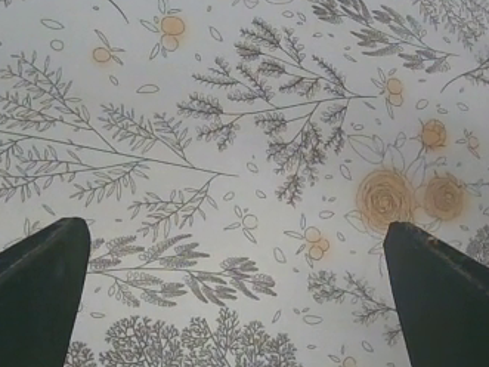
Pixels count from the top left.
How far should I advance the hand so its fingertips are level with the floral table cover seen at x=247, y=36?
~18.3 cm
